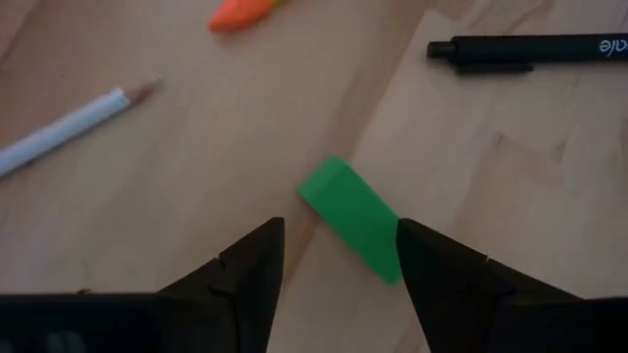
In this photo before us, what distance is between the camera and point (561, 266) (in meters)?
0.131

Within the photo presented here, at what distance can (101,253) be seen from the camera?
0.118 meters

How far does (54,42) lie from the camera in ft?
0.405

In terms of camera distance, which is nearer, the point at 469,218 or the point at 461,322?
the point at 461,322

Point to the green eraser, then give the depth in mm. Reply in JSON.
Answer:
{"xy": [355, 218], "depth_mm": 122}

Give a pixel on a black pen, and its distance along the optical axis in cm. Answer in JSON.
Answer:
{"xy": [536, 49], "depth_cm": 13.1}

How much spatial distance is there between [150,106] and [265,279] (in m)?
0.086

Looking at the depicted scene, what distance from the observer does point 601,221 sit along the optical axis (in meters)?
0.134

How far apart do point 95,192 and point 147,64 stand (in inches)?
2.12

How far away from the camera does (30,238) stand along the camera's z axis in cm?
11.6

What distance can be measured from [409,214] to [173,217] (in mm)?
93

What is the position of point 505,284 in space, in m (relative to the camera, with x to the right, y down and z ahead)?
(0.037, 0.021, 0.062)

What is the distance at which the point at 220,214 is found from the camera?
0.122m

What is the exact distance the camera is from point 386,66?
0.133 m

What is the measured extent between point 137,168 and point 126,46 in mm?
49

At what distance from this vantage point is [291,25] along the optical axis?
0.132m

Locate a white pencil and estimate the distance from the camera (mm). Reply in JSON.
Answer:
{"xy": [68, 125], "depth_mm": 120}

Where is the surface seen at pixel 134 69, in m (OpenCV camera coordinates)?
(-0.072, -0.044, 0.125)
